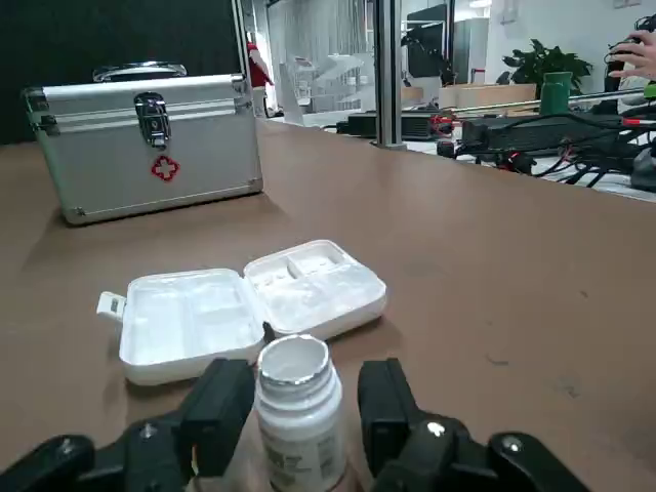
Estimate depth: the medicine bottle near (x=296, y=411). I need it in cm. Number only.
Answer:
13.4
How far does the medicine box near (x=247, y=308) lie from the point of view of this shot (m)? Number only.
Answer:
0.255
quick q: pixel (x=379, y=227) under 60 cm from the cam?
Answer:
Yep.
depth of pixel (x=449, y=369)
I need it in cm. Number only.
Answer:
20.9
